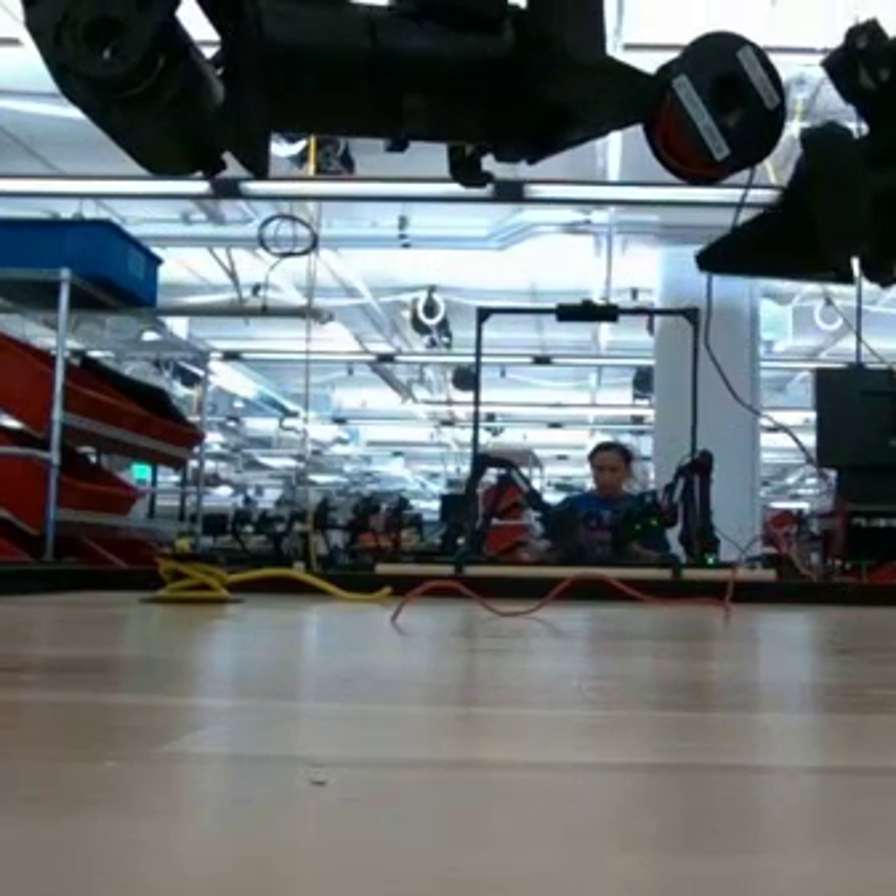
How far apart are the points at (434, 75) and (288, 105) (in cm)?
6.5
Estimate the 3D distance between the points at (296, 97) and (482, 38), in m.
0.087
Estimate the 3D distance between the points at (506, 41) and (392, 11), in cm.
5.1
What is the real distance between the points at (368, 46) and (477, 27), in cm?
5.2
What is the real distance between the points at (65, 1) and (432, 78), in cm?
15.1
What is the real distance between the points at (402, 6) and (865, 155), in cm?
21.0
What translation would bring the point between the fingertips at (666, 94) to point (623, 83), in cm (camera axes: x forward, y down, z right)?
-2.3, 0.5, -2.4
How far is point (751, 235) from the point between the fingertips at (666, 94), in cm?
8.8
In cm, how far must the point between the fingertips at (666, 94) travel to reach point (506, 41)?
9.9
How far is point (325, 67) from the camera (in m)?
0.368
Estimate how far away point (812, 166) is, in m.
0.362
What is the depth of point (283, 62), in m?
0.362
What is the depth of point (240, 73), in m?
0.361
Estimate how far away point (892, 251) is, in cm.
41.7
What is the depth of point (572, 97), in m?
0.355
